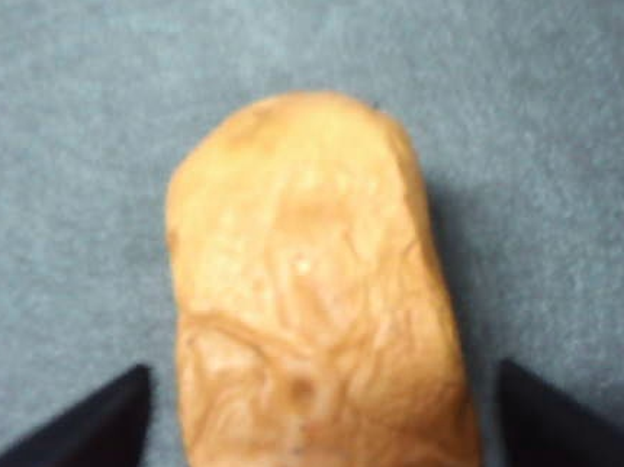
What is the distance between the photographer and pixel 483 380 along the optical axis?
0.457ft

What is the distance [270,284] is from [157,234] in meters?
0.060

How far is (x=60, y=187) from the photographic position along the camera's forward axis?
0.150 m

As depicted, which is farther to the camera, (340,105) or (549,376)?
(549,376)

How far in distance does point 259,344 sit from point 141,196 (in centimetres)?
6.8

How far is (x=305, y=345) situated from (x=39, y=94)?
0.332 ft

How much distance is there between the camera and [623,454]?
3.37 inches

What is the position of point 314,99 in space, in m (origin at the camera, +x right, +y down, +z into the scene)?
(0.000, -0.022, 0.108)

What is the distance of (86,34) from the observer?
0.517 feet

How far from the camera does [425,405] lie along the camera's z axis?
91 millimetres

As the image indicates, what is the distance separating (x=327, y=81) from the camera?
15.4cm

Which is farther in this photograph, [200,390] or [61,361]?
[61,361]

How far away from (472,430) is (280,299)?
33mm

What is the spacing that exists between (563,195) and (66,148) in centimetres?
11.4

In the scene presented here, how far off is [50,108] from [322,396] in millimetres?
103

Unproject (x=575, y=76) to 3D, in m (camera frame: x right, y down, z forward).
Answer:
(0.062, -0.037, 0.153)

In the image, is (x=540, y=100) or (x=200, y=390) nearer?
(x=200, y=390)

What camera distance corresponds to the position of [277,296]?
3.70 inches

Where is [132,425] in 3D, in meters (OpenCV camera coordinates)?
(-0.030, 0.032, 0.111)

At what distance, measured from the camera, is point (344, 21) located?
157 millimetres

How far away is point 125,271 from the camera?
14.5cm
